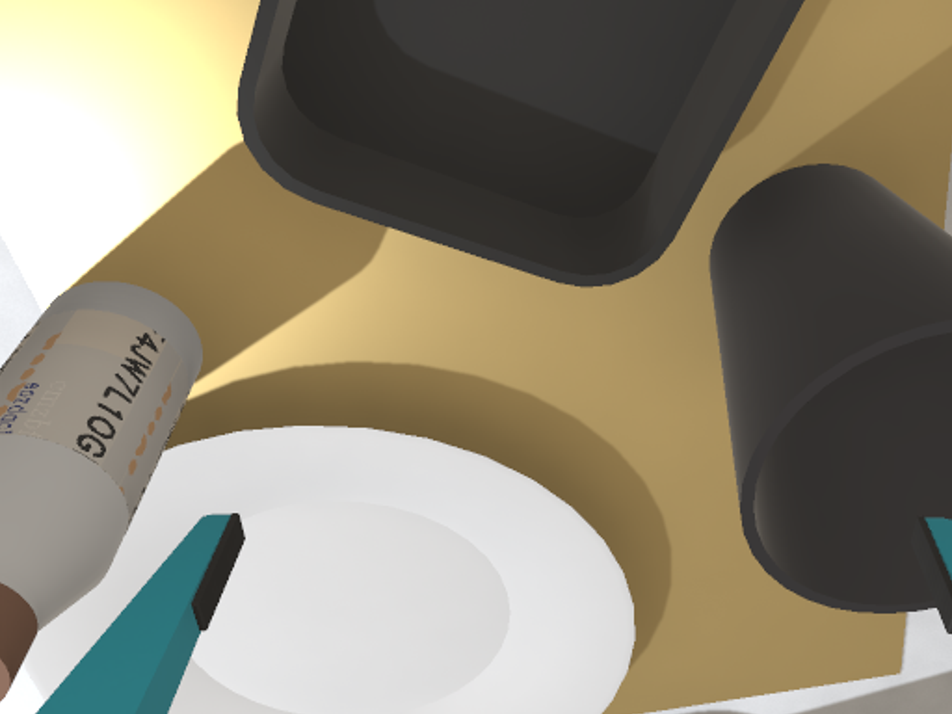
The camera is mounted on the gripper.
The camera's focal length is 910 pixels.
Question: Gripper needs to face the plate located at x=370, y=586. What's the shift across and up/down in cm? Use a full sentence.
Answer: Move the gripper 7.8 cm to the left and 16.3 cm down.

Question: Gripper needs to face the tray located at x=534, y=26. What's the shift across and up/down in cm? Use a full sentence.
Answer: Move the gripper 1.2 cm to the left and 4.1 cm up.

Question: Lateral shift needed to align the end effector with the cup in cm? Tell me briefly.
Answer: Should be 9.1 cm to the right.

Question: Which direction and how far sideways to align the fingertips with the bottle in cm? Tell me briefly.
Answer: 11.7 cm to the left, roughly.

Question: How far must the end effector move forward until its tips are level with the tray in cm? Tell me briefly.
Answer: 13.0 cm forward.

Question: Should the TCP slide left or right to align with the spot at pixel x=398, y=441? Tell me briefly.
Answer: The answer is left.

